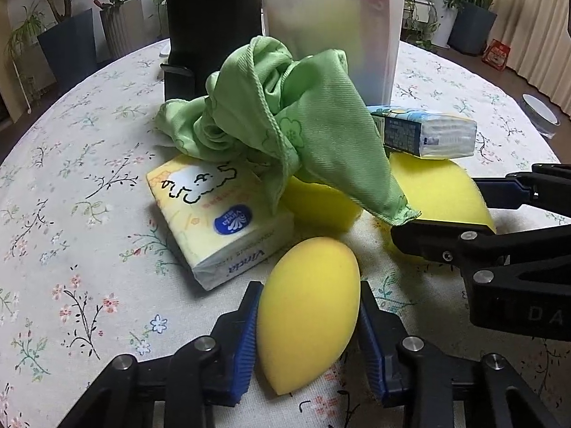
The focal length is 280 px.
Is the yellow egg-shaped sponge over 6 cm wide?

No.

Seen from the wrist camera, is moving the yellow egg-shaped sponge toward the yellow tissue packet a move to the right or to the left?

left

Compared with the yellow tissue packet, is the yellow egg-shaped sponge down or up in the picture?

down

